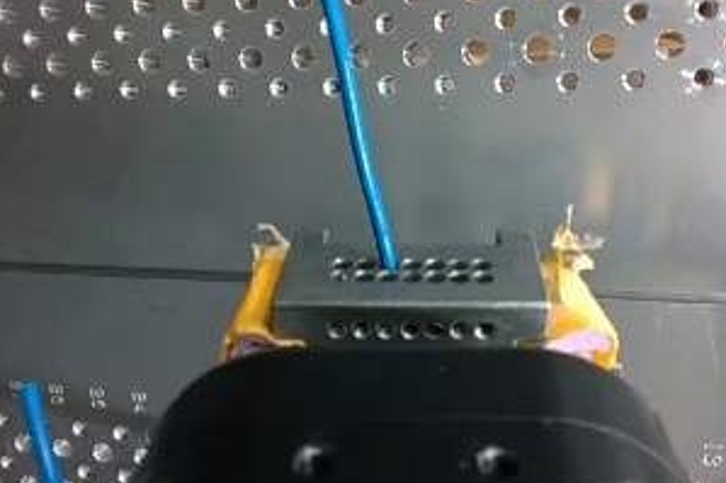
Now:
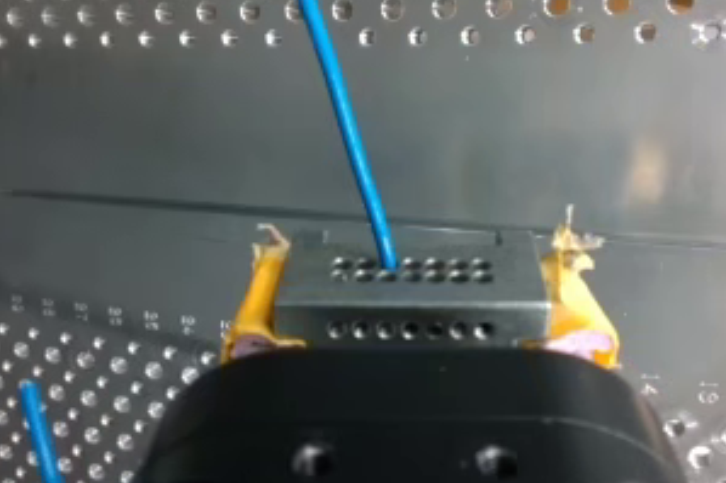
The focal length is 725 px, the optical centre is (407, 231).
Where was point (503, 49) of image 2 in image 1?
[481, 98]
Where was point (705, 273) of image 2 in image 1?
[705, 330]
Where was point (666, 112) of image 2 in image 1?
[658, 163]
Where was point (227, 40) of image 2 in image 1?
[175, 91]
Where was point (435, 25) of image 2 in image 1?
[407, 73]
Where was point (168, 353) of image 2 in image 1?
[118, 433]
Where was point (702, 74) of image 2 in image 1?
[695, 121]
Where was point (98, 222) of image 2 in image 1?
[33, 292]
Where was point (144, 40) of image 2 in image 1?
[81, 92]
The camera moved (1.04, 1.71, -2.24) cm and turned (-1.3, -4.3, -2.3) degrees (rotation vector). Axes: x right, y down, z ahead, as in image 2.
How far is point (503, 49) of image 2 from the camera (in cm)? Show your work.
Match in image 1: (481, 98)
Lens distortion: small
With the camera's turn undone = (481, 98) rotated by (1.3, 4.3, 2.3) degrees = (543, 84)
Parallax in x = 543 − 503 = 40 px
Pixels from centre = 543 − 407 = 136 px
Depth = (focal length × move right − pixels from centre × move ahead) / parallax = (725 × 1.04 − 136 × (-2.24)) / 40 = (754 − (-304.64)) / 40 = 1058.64 / 40 = 26.5 cm
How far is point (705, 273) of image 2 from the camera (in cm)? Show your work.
Match in image 1: (705, 330)
Lens distortion: small
With the camera's turn undone = (705, 330) rotated by (1.3, 4.3, 2.3) degrees = (766, 330)
Parallax in x = 766 − 705 = 61 px
Pixels from centre = 766 − 407 = 359 px
Depth = (focal length × move right − pixels from centre × move ahead) / parallax = (725 × 1.04 − 359 × (-2.24)) / 61 = (754 − (-804.16)) / 61 = 1558.16 / 61 = 25.5 cm
